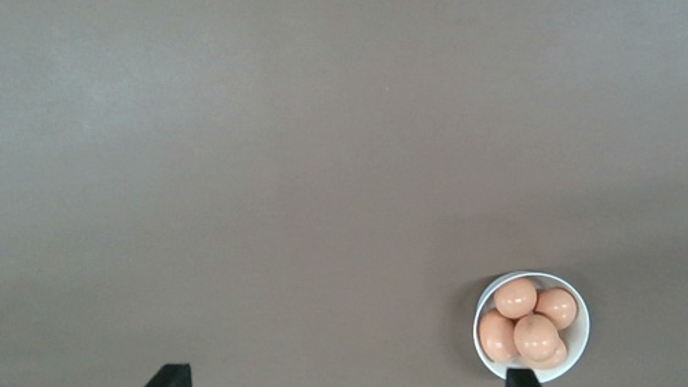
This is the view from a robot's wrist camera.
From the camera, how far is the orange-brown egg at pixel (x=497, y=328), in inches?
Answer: 21.0
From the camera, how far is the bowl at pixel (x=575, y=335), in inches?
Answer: 21.1
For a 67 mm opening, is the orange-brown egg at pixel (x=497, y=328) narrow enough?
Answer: yes
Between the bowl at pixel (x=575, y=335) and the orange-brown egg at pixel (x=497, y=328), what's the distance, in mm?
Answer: 81
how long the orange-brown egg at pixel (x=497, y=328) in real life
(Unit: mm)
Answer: 51
